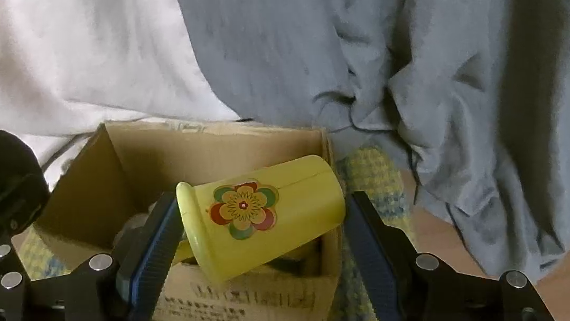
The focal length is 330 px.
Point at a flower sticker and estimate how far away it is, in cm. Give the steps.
Location: (244, 207)
Opposite edges: (211, 206), (274, 213)
Apparent span = sqrt((274 - 211)^2 + (213 - 206)^2) = 63 px
Actual span: about 2.1 cm
Depth = focal length * actual span / apparent span = 330 * 2.1 / 63 = 11.0 cm
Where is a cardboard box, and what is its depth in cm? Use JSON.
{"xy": [127, 164], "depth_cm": 34.3}
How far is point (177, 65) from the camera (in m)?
0.41
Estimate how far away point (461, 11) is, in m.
0.23
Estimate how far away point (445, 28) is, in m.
0.24
